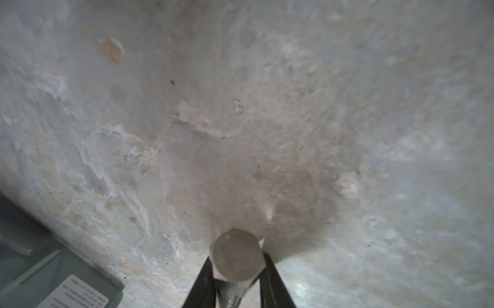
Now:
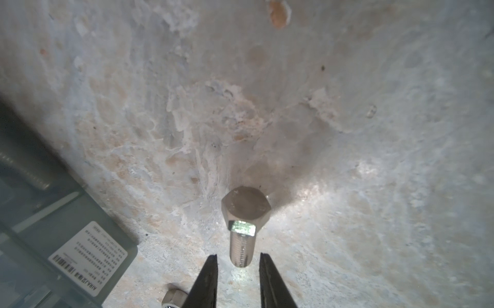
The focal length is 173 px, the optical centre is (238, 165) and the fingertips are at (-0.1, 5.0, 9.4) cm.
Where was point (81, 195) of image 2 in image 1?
[61, 253]
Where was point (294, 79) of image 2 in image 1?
[156, 102]
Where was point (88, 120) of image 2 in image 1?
[43, 188]
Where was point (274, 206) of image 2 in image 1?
[207, 229]
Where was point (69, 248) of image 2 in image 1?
[46, 305]
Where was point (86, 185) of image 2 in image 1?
[67, 242]
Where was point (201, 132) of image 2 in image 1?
[115, 175]
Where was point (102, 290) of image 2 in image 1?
out of view
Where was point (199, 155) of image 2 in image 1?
[125, 195]
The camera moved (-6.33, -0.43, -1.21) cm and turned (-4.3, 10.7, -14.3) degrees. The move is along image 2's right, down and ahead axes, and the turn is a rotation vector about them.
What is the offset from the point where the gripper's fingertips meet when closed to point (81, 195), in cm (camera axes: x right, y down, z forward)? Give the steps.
Same point in image 1: (61, 253)
Lens distortion: small
Without the rotation = (61, 253) rotated by (4.3, -10.7, 14.3) degrees = (-35, 197)
Shift in x = -35 − 81 = -116 px
Pixels from centre = -35 − 238 = -273 px
Depth = (focal length × move right − pixels from centre × move ahead) / shift = (173 × (-6.33) − (-273) × (-1.21)) / (-116) = (-1095.09 − 330.33) / (-116) = -1425.42 / (-116) = 12.3 cm
Right of the camera ≈ -11.2 cm
Down from the camera ≈ 1.9 cm
Offset = (right, down, depth) − fingertips = (-11.2, 1.9, 12.3) − (-0.1, 5.0, 9.4) = (-11.1, -3.1, 2.9) cm
Between the fingers? no
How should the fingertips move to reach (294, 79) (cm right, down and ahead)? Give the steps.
Same point in image 1: (156, 102)
Lens distortion: small
Without the rotation = (156, 102) rotated by (4.3, -10.7, 14.3) degrees = (132, 53)
Shift in x = 132 − 294 = -162 px
Pixels from centre = 132 − 238 = -106 px
Depth = (focal length × move right − pixels from centre × move ahead) / shift = (173 × (-6.33) − (-106) × (-1.21)) / (-162) = (-1095.09 − 128.26) / (-162) = -1223.35 / (-162) = 7.6 cm
Right of the camera ≈ 2.5 cm
Down from the camera ≈ -3.6 cm
Offset = (right, down, depth) − fingertips = (2.5, -3.6, 7.6) − (-0.1, 5.0, 9.4) = (2.6, -8.6, -1.8) cm
Between the fingers? no
